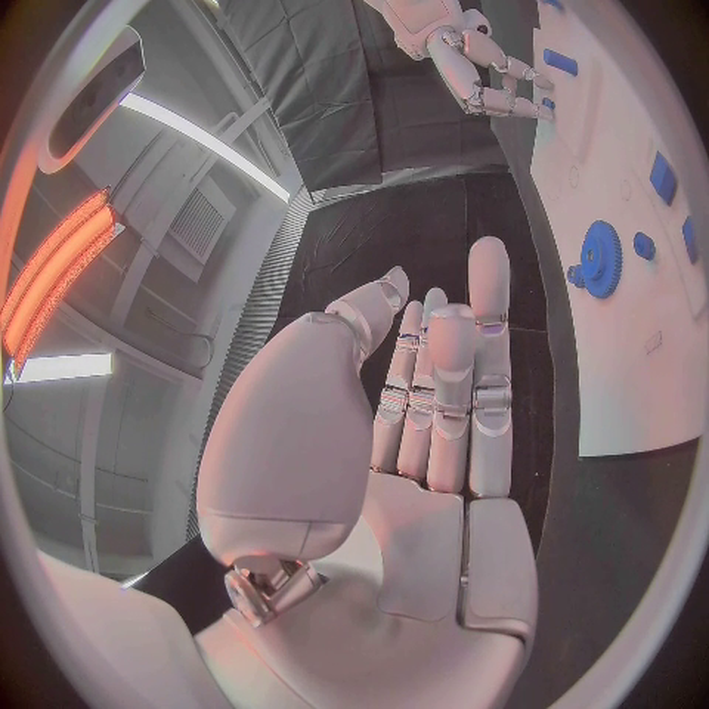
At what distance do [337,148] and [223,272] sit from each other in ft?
4.69

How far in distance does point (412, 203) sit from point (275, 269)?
102.7 cm

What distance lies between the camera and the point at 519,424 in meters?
0.51

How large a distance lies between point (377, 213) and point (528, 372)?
990 millimetres

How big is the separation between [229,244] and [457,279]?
2156 mm

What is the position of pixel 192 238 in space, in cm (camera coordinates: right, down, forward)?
(-154.9, -88.4, 139.5)

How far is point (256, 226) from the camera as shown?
5.984 feet

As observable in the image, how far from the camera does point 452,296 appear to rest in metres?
0.72

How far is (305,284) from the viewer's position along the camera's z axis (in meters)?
1.15

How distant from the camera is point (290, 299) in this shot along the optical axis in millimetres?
1177

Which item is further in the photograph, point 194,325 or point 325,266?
point 194,325

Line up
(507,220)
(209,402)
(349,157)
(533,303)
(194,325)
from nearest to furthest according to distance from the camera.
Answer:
(533,303)
(507,220)
(349,157)
(209,402)
(194,325)

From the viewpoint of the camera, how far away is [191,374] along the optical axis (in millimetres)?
1323

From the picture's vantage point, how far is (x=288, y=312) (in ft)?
3.75

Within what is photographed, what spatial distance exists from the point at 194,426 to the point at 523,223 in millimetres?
2236

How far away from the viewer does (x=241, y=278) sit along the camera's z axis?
1581 millimetres

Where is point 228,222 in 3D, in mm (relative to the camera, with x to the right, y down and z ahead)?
(-1388, -1149, 1722)

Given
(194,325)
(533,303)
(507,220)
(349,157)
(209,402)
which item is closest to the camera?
(533,303)

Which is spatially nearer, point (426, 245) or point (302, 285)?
point (426, 245)

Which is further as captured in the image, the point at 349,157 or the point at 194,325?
the point at 194,325

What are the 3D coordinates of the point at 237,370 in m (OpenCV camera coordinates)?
(-0.816, 0.077, 1.223)

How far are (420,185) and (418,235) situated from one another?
1.134ft

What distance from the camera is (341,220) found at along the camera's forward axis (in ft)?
3.88
